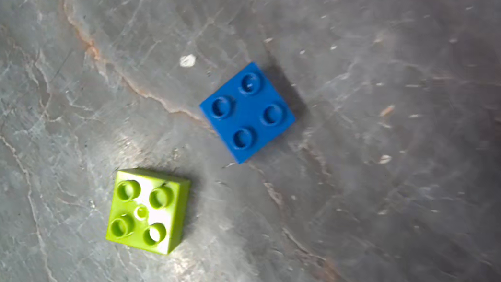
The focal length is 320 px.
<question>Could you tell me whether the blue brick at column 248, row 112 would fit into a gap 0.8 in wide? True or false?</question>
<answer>False.</answer>
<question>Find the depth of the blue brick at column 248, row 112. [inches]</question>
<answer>5.6</answer>
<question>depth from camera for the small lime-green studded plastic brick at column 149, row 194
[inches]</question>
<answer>5.8</answer>
